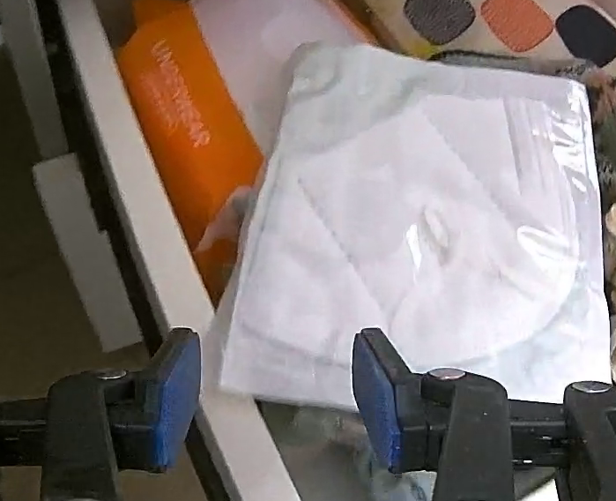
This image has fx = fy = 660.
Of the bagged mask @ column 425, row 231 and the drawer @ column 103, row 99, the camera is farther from the drawer.
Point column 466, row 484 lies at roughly seven centimetres from the camera.
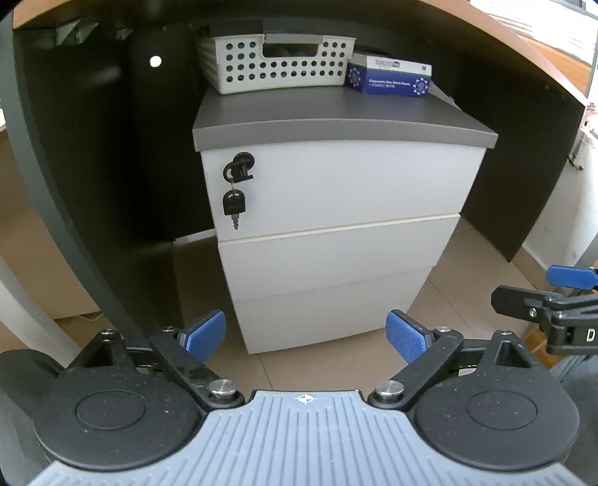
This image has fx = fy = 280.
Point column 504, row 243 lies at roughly one hundred twenty-three centimetres from the camera.
